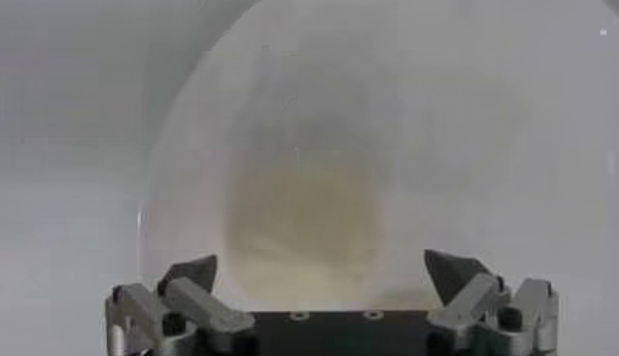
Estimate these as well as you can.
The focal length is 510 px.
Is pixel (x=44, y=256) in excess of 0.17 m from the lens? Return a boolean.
True
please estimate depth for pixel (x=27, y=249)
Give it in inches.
9.9 in
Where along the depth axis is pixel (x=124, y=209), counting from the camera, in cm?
25.9 cm
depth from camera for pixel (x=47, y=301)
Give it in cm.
25.9 cm
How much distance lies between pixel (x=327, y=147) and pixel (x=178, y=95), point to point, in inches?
3.2 in
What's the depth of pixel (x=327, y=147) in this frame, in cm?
27.5 cm
